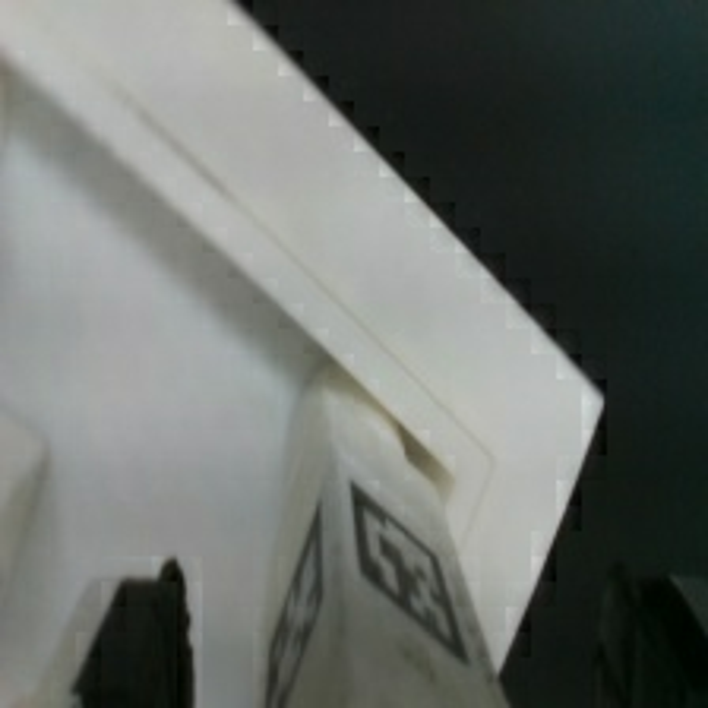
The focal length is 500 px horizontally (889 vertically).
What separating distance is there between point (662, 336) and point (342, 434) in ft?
0.35

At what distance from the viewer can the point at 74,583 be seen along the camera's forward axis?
5.66 inches

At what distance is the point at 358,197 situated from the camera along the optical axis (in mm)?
109

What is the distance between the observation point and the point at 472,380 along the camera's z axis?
118mm

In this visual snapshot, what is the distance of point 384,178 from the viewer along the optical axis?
0.11m

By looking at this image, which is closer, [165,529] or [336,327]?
[336,327]

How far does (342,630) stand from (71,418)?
0.11 m

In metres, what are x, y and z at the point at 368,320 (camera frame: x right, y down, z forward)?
(0.002, -0.004, 0.113)

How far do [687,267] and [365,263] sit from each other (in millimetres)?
104

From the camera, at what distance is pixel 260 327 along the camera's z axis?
138 mm

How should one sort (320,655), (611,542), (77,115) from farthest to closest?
(611,542) → (77,115) → (320,655)

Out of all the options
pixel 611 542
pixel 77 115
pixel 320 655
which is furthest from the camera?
pixel 611 542

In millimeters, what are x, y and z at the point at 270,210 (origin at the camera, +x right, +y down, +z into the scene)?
(-19, -17, 108)

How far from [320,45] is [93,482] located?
9.2cm

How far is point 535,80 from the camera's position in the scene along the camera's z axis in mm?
138

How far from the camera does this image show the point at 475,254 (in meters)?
0.14

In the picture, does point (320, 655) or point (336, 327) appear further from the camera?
point (336, 327)

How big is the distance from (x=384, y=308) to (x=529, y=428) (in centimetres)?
4.0

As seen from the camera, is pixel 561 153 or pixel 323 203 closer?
pixel 323 203

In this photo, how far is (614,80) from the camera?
0.14 m

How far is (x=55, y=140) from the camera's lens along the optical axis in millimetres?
127

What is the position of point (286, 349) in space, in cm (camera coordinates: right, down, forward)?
(-2.1, 0.0, 14.0)
